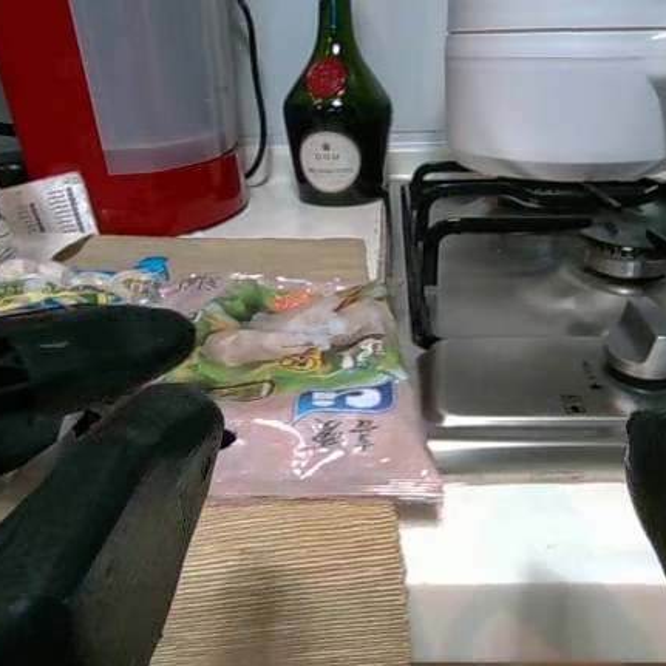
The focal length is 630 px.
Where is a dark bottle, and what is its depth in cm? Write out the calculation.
Pixel: (337, 107)
Edge pixels: (285, 102), (390, 102)
Span in the image = 390 - 285 = 105 px
Real span ≈ 9.4 cm
Distance from the camera = focal length * real span / span in the image = 630 * 9.4 / 105 = 56.4 cm
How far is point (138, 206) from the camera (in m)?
0.48
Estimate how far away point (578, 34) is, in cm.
39.3
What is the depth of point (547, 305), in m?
0.34
